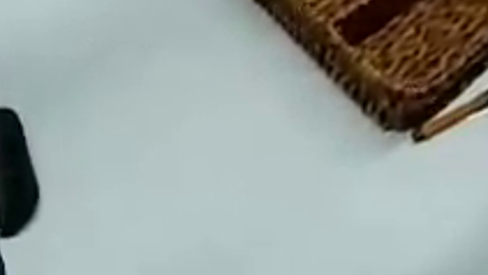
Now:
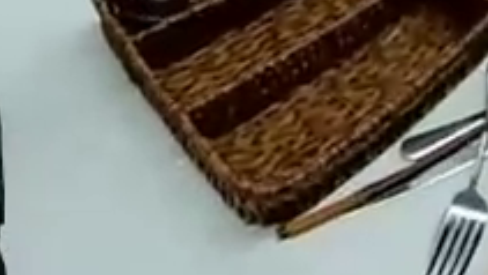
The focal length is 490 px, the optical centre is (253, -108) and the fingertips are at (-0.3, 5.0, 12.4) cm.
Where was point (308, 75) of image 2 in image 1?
out of view
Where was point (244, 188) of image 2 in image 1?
[396, 90]
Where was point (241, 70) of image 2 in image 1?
out of view
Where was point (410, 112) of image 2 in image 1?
out of view
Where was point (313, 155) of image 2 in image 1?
[436, 65]
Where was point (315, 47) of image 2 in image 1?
out of view
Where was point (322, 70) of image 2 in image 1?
out of view
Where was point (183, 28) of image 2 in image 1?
out of view
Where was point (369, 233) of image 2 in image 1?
out of view
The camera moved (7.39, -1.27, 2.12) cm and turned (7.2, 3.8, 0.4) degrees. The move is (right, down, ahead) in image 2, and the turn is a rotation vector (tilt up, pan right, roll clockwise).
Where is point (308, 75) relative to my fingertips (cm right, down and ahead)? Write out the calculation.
Match in image 1: out of view, so can't triangulate
Depth ≈ 35.4 cm
Right of the camera ≈ 4.2 cm
Down from the camera ≈ 13.9 cm
Offset = (right, down, depth) − fingertips = (4.2, 13.9, 35.4) − (-0.3, 5.0, 12.4) = (4.5, 8.9, 23.0) cm
Would the fingertips close on that exact spot? no
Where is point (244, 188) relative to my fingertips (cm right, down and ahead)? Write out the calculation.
Match in image 1: (396, 90)
Lens distortion: too large to triangulate
Depth ≈ 23.4 cm
Right of the camera ≈ -0.5 cm
Down from the camera ≈ 16.3 cm
Offset = (right, down, depth) − fingertips = (-0.5, 16.3, 23.4) − (-0.3, 5.0, 12.4) = (-0.2, 11.3, 11.0) cm
Would the fingertips close on that exact spot? no
